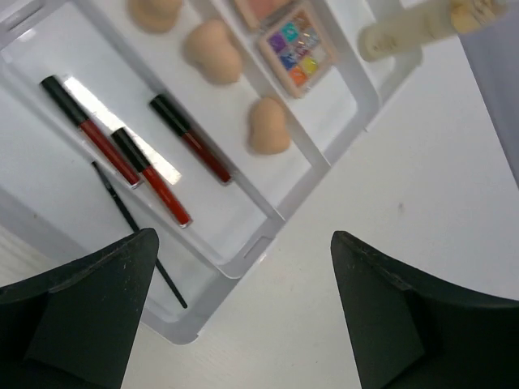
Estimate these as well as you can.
Question: Quick one: the colourful eyeshadow palette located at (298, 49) relative to the gripper fingertips, in m, axes x right, y down, z forward?
Answer: (0.048, -0.169, 0.169)

